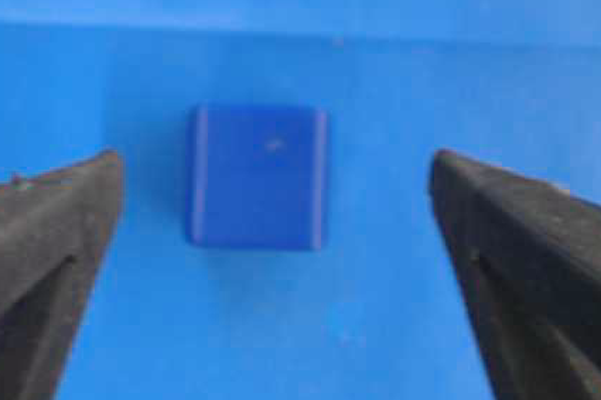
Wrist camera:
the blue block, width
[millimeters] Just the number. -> 39
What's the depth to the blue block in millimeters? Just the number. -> 256
